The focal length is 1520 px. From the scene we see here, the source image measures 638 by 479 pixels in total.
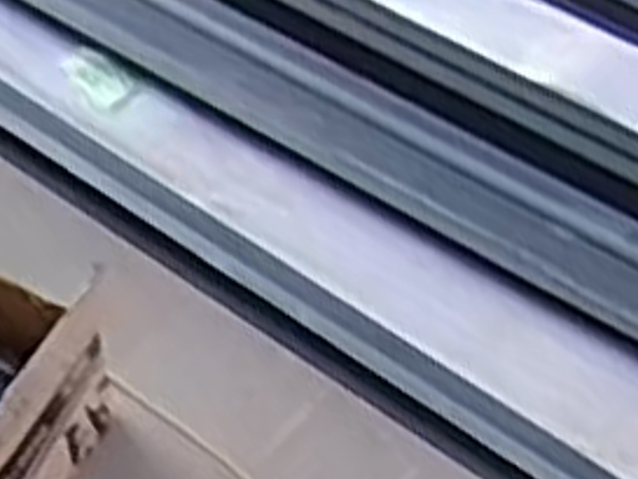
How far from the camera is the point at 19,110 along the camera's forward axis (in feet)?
6.293

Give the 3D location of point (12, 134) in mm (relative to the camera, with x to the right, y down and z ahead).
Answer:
(-382, -131, 1906)

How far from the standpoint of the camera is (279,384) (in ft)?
5.676

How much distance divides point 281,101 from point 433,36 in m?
0.211

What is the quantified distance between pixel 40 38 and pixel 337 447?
69.0 centimetres

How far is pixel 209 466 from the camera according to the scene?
1.630m

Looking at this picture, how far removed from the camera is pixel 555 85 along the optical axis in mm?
1894

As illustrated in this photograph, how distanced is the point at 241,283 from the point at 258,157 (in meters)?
0.199

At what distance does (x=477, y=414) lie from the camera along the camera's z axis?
1.626 metres

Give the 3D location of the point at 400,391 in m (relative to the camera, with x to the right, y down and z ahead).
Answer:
(0.090, 0.167, 1.669)

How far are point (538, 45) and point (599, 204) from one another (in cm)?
26.5

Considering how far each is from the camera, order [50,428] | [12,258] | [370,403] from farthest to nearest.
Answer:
[12,258] → [370,403] → [50,428]

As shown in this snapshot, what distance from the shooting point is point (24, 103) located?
1927 millimetres

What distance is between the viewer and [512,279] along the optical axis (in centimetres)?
172.9

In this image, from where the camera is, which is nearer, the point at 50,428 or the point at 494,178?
the point at 50,428

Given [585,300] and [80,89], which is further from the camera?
[80,89]

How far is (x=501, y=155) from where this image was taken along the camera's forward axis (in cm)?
179.1

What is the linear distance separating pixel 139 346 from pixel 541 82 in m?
0.593

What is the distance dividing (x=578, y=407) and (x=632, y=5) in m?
0.563

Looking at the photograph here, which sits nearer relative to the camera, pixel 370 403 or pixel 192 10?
pixel 370 403

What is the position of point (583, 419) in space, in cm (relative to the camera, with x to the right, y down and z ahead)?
(29.9, 20.4, 171.7)

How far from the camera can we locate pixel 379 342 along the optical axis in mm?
1677

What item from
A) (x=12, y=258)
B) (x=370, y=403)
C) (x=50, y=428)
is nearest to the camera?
(x=50, y=428)
